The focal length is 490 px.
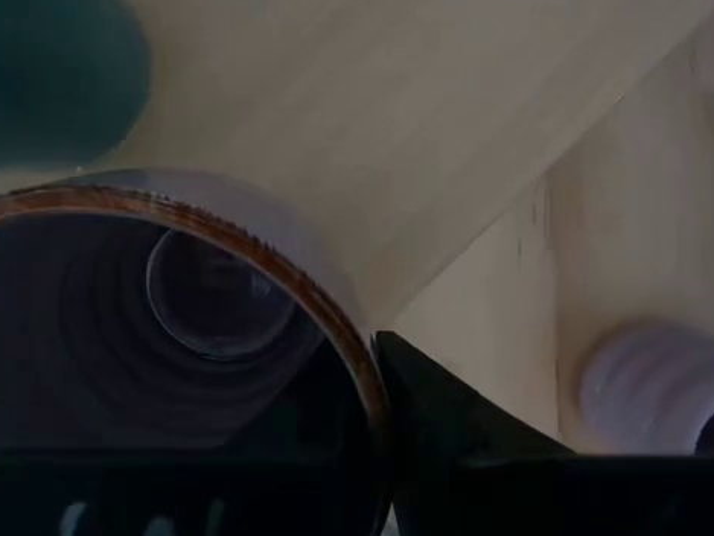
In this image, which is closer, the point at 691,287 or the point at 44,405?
the point at 44,405

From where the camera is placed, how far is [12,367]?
11.7cm

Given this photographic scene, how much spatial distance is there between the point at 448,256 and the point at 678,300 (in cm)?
22.9

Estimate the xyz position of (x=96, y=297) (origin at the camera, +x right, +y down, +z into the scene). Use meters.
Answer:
(-0.079, 0.009, 0.143)

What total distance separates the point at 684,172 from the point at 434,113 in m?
0.229

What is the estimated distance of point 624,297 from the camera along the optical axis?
1.067ft

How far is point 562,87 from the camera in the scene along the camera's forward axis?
6.78 inches

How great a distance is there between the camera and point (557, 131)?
0.174 meters

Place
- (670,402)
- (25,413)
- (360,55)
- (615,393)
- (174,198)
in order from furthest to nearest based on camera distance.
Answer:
1. (615,393)
2. (670,402)
3. (360,55)
4. (25,413)
5. (174,198)

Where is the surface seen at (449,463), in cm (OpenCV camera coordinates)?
(1.1, 2.4, 6.1)

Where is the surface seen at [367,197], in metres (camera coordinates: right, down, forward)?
(0.003, -0.025, 0.175)

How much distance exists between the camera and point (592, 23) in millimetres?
171

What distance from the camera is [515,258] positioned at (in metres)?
0.322

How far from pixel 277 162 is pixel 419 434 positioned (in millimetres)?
125

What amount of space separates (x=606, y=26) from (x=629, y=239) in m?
0.186

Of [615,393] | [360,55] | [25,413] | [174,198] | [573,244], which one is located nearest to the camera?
[174,198]

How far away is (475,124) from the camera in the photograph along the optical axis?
6.82 inches

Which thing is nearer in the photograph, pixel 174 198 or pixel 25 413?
pixel 174 198

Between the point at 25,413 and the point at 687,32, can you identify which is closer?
the point at 25,413

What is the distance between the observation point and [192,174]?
6.82 inches

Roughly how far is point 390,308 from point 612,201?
212 mm

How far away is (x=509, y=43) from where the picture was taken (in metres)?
0.171

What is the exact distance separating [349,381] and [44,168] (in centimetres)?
14.7
